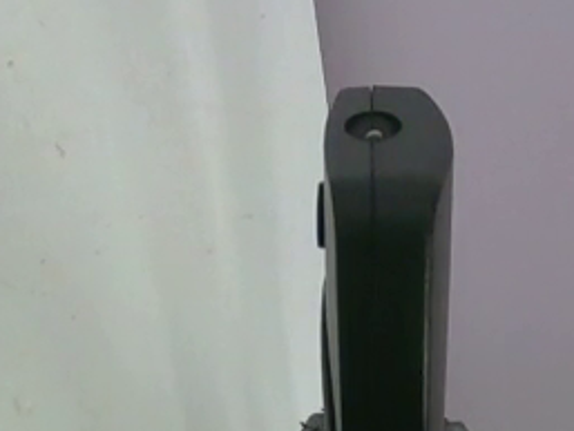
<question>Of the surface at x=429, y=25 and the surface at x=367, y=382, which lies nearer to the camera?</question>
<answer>The surface at x=367, y=382</answer>
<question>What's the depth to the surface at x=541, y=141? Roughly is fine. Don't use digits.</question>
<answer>Sixty-nine centimetres</answer>
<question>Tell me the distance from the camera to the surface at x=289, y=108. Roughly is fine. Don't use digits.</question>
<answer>Fifty-six centimetres</answer>
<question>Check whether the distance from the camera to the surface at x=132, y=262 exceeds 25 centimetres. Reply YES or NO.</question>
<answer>YES</answer>
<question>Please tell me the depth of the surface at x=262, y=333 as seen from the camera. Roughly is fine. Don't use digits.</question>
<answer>Forty-seven centimetres</answer>
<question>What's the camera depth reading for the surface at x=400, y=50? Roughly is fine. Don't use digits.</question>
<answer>Seventy-two centimetres</answer>
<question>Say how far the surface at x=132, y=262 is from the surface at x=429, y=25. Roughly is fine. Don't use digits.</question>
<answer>Forty-four centimetres</answer>
